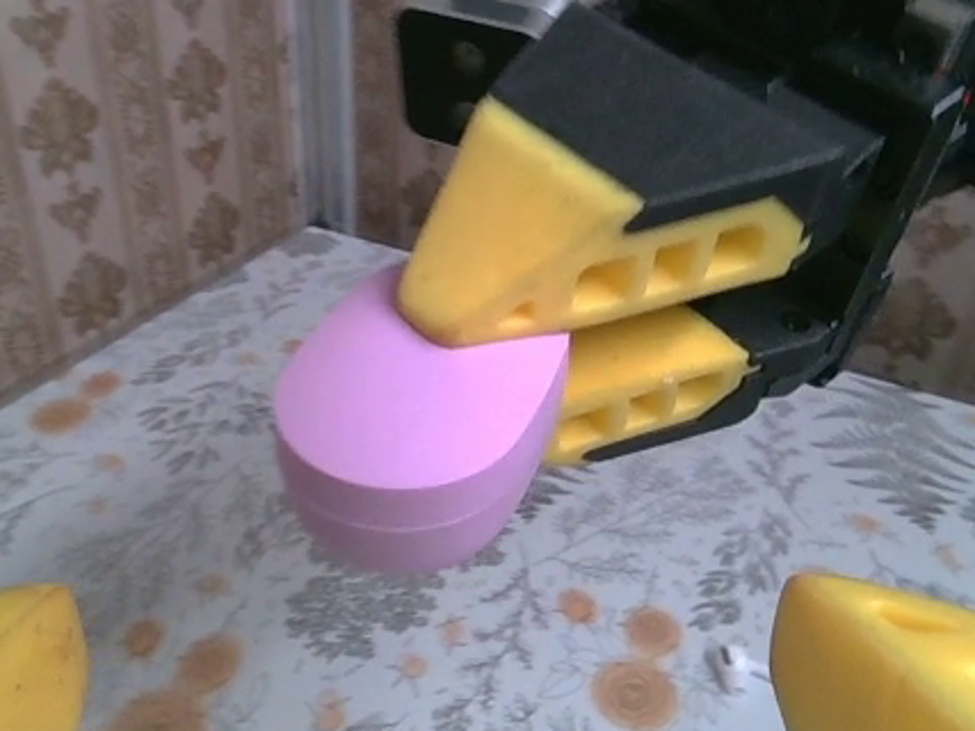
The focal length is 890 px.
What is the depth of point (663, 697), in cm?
41.2
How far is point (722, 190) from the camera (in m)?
0.132
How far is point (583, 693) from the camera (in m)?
0.415
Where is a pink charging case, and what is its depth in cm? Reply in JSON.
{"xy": [409, 442], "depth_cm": 12.5}
